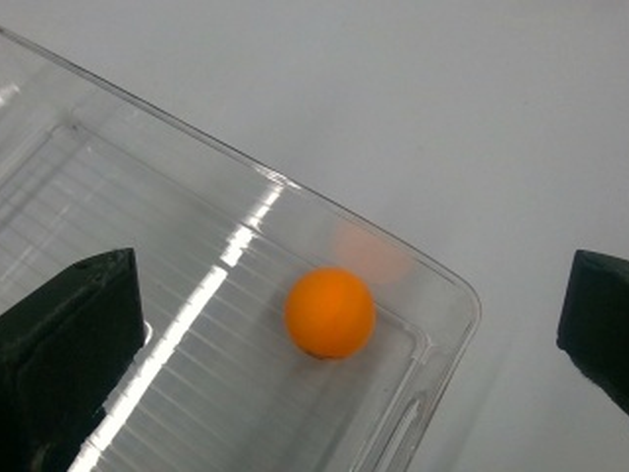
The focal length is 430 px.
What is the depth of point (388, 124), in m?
0.258
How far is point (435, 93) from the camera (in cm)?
26.4
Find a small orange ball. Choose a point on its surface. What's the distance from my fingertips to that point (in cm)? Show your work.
Where the fingertips would meet: at (349, 264), depth ≈ 11.4 cm
Small orange ball: at (329, 309), depth ≈ 17.6 cm
Ahead = object depth − fingertip depth = 17.6 − 11.4 = 6.2 cm
Right of the fingertips ≈ -0.3 cm
Down from the fingertips ≈ 2.3 cm
Distance = √(ahead² + right² + down²) = √(6.2² + (-0.3)² + 2.3²) = 6.6 cm
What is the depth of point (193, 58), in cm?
28.1
